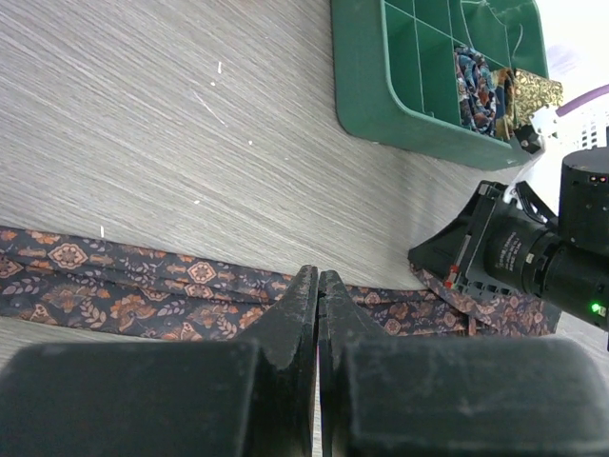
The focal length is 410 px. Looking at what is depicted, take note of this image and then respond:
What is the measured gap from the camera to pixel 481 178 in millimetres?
538

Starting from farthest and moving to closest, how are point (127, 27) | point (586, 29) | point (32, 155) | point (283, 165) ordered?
1. point (586, 29)
2. point (283, 165)
3. point (127, 27)
4. point (32, 155)

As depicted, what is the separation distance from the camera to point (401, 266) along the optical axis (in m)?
0.429

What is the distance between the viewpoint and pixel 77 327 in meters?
0.262

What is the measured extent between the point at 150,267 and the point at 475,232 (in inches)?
9.96

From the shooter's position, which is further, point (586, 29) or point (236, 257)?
point (586, 29)

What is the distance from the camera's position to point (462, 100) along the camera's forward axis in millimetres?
418

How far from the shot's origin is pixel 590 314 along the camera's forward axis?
0.259 m

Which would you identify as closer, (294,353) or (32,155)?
(294,353)

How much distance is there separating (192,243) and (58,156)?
103 millimetres

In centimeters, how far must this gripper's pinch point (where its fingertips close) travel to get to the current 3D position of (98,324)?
18.7

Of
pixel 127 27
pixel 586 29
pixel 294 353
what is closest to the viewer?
pixel 294 353

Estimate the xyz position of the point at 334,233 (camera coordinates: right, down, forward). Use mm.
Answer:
(29, 5, 386)

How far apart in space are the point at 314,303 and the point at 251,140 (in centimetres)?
26.7

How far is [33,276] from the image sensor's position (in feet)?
0.830

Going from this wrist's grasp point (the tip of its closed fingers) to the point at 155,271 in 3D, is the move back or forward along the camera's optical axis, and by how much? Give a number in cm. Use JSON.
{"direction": "forward", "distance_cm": 14.3}

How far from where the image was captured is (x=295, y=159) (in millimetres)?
375

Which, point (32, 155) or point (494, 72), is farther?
point (494, 72)

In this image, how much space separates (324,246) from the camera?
1.238 ft

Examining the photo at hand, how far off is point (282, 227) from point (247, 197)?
3.9 cm

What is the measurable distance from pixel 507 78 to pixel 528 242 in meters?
0.254

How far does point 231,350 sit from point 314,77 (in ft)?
1.313

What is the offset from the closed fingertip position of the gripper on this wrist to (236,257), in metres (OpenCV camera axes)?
(-0.058, 0.004, 0.179)

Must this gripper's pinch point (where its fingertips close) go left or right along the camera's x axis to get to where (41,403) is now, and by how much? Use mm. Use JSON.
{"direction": "left", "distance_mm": 25}

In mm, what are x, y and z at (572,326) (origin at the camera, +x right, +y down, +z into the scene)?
(421, 153, 620)

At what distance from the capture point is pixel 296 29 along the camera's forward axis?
0.398 m

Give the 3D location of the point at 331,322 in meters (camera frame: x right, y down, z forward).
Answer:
(0.006, 0.021, 0.093)
